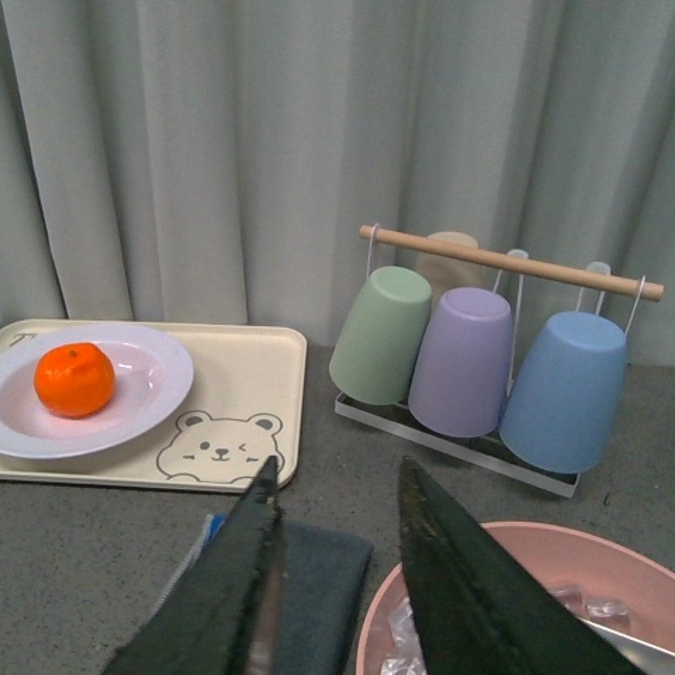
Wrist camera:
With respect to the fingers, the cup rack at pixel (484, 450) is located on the right.
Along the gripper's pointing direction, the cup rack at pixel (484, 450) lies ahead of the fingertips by 31.4cm.
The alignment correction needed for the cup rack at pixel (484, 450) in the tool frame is 17.5cm to the right and 26.7cm down.
